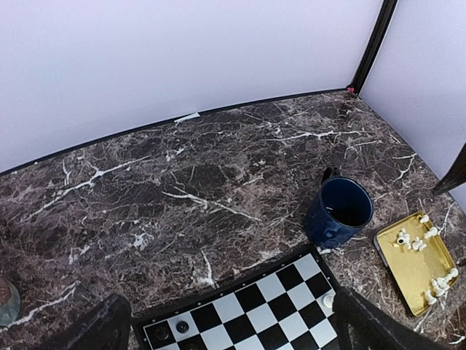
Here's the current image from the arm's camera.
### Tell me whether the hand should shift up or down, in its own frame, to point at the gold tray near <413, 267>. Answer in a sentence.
In the gripper's frame, pointing straight at the gold tray near <413, 267> requires the gripper to move down.

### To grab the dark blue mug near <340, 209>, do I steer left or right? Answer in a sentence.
Aligning the TCP with the dark blue mug near <340, 209> requires a shift to the right.

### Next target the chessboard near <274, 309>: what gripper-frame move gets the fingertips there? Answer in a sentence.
To touch the chessboard near <274, 309>, the robot must shift its gripper 0.059 metres to the right, 0.192 metres down and 0.135 metres forward.

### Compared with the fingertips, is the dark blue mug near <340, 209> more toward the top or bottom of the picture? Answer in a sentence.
The dark blue mug near <340, 209> is nearer the top of the picture than the fingertips.

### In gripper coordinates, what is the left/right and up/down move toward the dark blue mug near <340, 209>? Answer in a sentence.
Aligning the claw with the dark blue mug near <340, 209> in the tool frame takes 0.189 metres to the right and 0.125 metres down.

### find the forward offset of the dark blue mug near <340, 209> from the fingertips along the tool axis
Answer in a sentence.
Depth-wise, along the approach, the dark blue mug near <340, 209> lies in front of the fingers by 0.275 metres.

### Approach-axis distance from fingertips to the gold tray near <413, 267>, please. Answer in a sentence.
The approach-axis offset between the TCP and the gold tray near <413, 267> is 0.189 metres.

